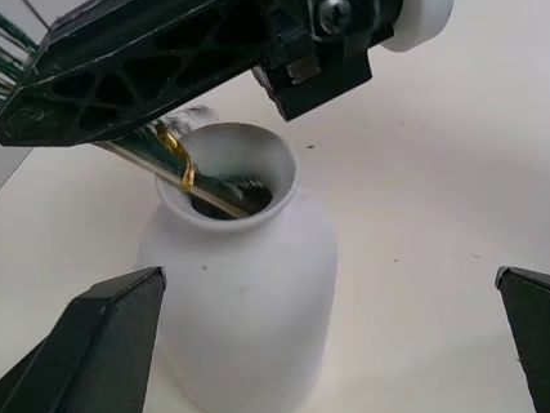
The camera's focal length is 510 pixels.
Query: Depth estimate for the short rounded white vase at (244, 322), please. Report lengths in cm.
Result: 17.3 centimeters
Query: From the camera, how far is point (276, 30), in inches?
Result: 4.6 inches
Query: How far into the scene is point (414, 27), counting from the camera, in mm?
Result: 128 millimeters
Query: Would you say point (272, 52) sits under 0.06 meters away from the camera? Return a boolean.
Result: false
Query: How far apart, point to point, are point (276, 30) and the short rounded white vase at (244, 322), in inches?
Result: 3.8 inches
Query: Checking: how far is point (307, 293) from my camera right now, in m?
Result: 0.179 meters
